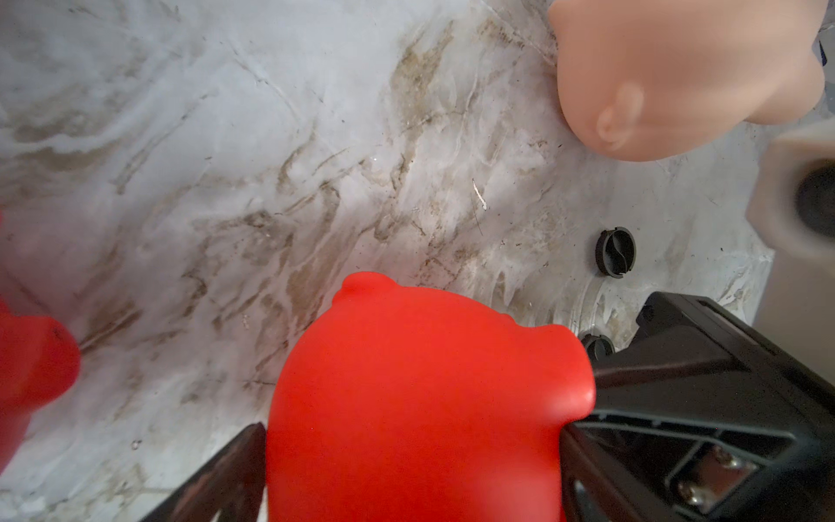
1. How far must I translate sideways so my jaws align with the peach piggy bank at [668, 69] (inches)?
That's 4.5 in right.
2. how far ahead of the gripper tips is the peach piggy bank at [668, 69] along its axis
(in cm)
9.2 cm more.
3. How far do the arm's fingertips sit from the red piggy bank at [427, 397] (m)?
0.026 m, roughly.
